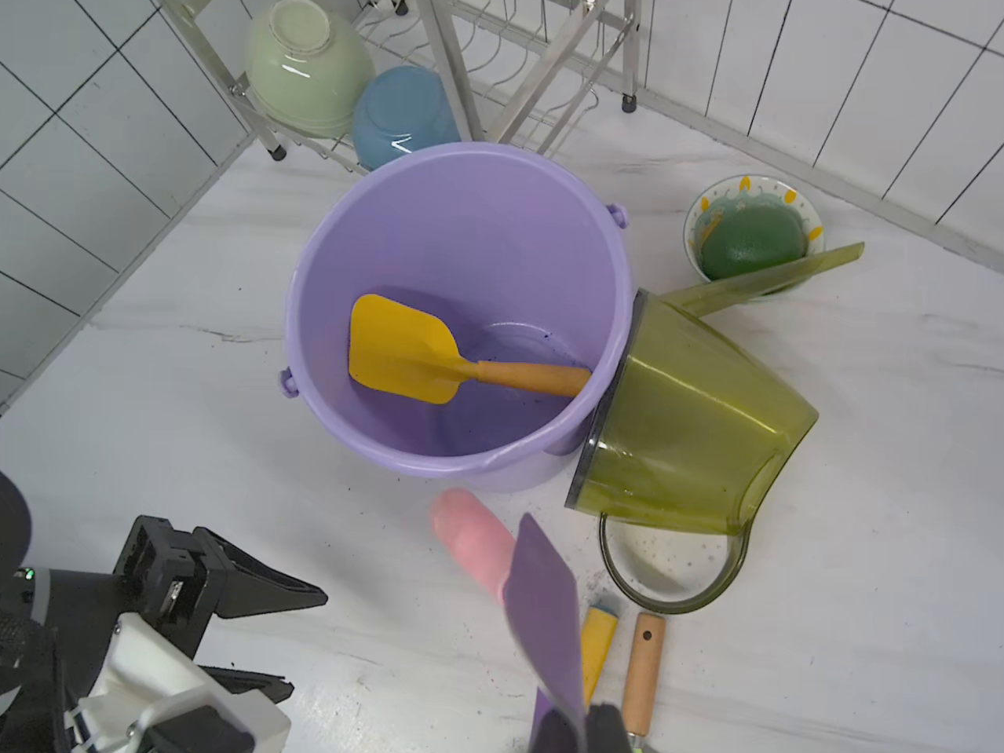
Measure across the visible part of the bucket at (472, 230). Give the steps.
Physical size ~ 20.9 cm
Edges: (391, 469), (527, 151)
Size in pixels = sqrt((527 - 391)**2 + (469 - 151)**2) = 346 px
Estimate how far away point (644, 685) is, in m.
0.393
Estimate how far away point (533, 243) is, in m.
0.406
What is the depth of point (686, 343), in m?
0.385
